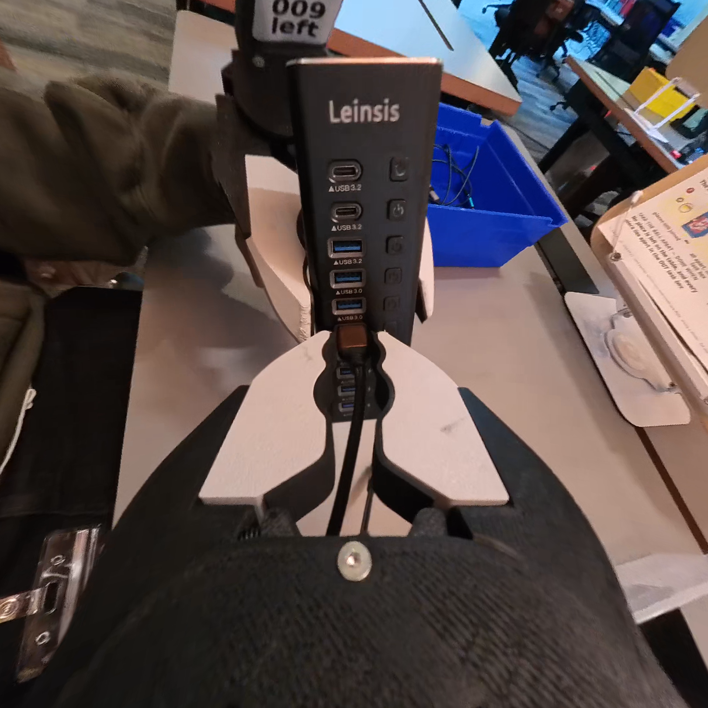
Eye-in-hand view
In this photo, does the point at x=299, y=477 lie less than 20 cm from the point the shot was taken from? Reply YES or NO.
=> YES.
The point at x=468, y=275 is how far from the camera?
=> About 43.4 cm.
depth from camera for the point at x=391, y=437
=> About 7.7 cm.
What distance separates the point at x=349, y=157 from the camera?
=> About 10.3 cm.
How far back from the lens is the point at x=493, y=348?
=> About 38.3 cm.
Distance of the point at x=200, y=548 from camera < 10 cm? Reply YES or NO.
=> YES.
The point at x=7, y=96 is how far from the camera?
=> About 16.4 cm.
